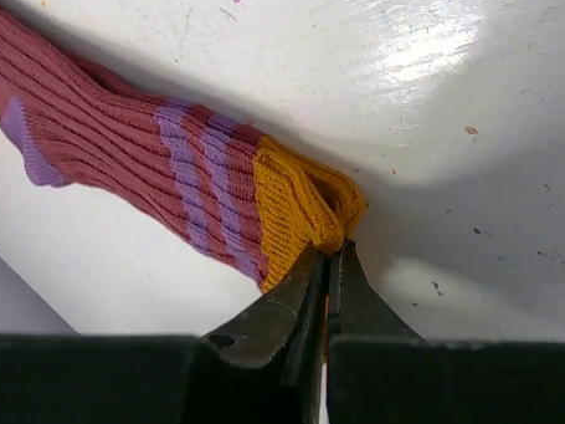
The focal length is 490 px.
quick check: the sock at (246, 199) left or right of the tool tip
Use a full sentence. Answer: From the hand's current position, the sock at (246, 199) is to the left.
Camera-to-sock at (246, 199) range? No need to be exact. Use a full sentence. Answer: In this image, the depth of the sock at (246, 199) is roughly 16 cm.
